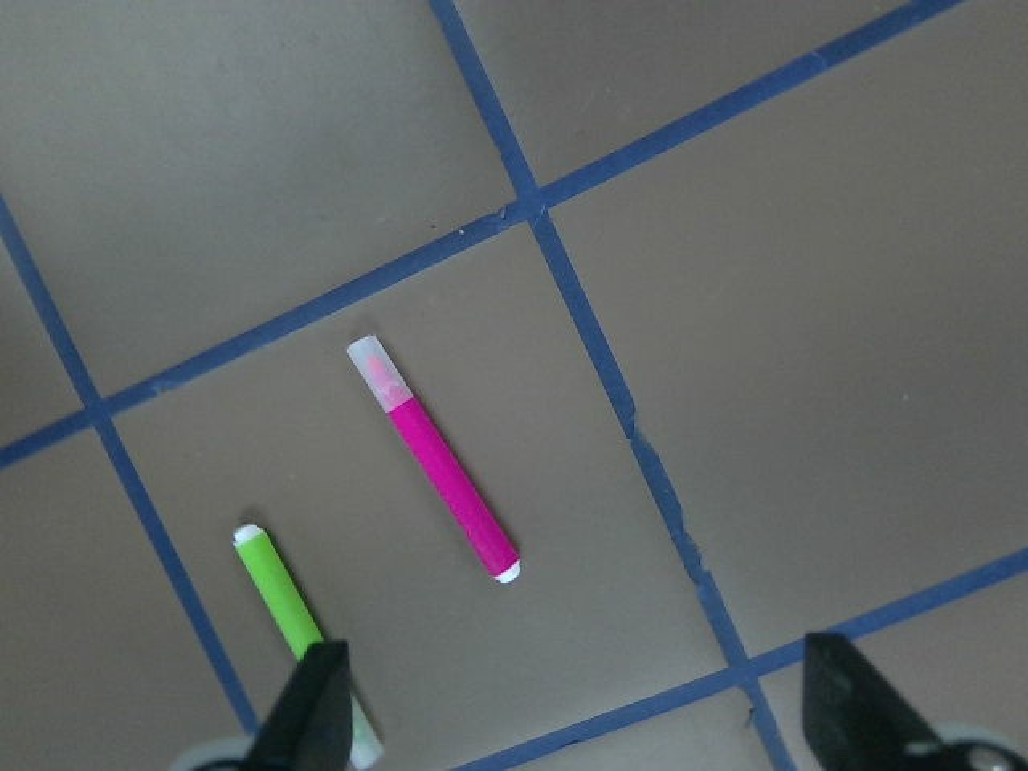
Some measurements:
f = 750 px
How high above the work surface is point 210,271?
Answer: It's 0.0cm up.
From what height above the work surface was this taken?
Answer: The camera is at 34.4cm.
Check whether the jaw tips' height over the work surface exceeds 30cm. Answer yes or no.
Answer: no
